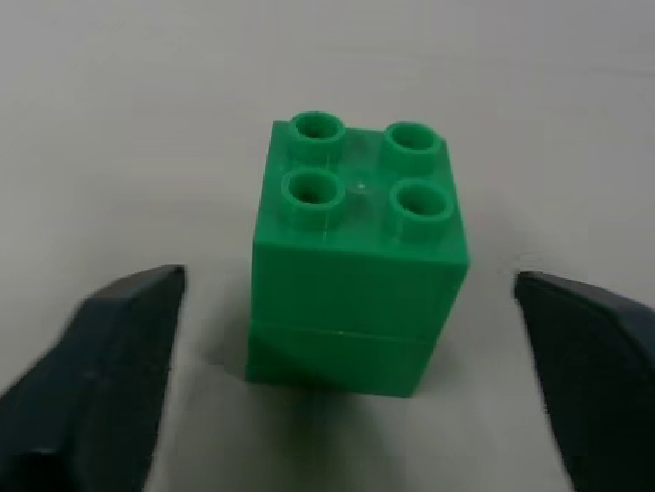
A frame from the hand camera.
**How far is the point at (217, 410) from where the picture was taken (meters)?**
0.11 m.

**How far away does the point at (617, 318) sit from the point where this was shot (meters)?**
0.07 m.

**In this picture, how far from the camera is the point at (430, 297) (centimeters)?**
9 cm.

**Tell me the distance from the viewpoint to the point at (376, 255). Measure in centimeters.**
9 cm.

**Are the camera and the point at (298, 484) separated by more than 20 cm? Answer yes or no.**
No.

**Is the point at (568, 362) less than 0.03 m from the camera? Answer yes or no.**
No.

